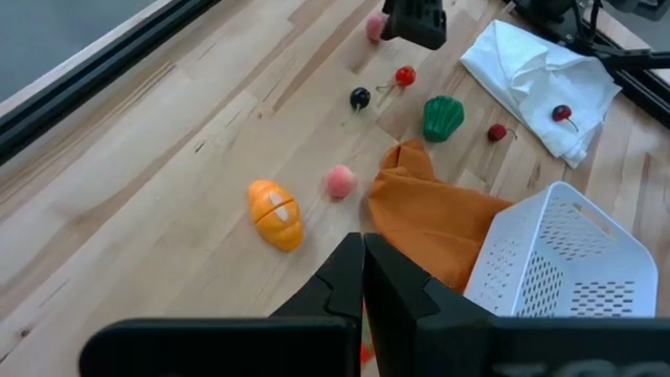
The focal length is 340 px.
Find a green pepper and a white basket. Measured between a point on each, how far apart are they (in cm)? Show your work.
Green pepper: at (443, 109), depth ≈ 40.1 cm
White basket: at (563, 266), depth ≈ 41.5 cm
Gap across the image ≈ 24.4 cm
Depth gap = 41.5 - 40.1 = 1.4 cm
Total distance = sqrt(gap across the image^2 + depth gap^2) = sqrt(24.4^2 + 1.4^2) = 24.4 cm
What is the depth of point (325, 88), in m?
0.406
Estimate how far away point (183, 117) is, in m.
0.341
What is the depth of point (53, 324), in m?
0.258
